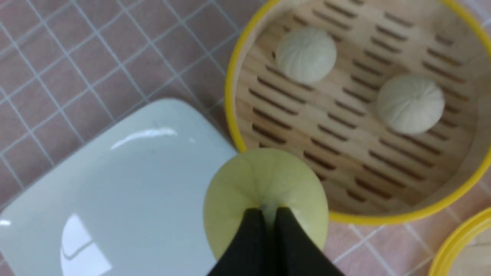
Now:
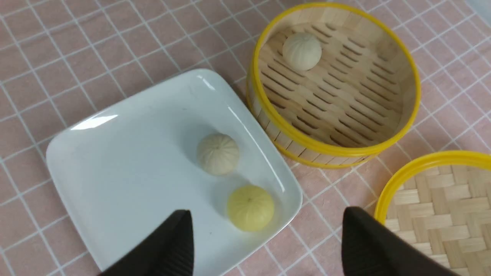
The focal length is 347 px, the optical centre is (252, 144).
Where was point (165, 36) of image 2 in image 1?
[123, 48]
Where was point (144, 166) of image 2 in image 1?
[110, 238]
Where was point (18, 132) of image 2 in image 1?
out of view
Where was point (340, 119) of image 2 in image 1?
[371, 151]
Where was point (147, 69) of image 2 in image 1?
[105, 100]
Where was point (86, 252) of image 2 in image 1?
out of view
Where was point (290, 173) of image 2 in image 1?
hidden
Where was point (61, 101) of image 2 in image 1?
[13, 156]
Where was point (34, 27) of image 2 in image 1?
out of view
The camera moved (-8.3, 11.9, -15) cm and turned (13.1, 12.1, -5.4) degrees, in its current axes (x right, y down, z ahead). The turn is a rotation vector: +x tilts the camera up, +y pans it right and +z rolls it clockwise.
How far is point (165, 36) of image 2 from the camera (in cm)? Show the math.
Same point in image 1: (123, 48)
Lens distortion: small
Without the rotation = (123, 48) rotated by (-13.1, -12.1, 5.4) degrees = (46, 108)
Shift in x = 46 - 165 = -119 px
Pixels from centre = 46 - 252 = -206 px
Depth = (focal length · move right - pixels from centre · move ahead) / shift = (347 · (-8.3) - (-206) · (-15)) / (-119) = (-2880.1 - 3090) / (-119) = -5970.1 / (-119) = 50.2 cm
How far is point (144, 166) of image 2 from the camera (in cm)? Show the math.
Same point in image 1: (110, 238)
Lens distortion: small
Without the rotation = (110, 238) rotated by (-13.1, -12.1, 5.4) degrees = (-21, 329)
Shift in x = -21 - 144 = -165 px
Pixels from centre = -21 - 252 = -273 px
Depth = (focal length · move right - pixels from centre · move ahead) / shift = (347 · (-8.3) - (-273) · (-15)) / (-165) = (-2880.1 - 4095) / (-165) = -6975.1 / (-165) = 42.3 cm
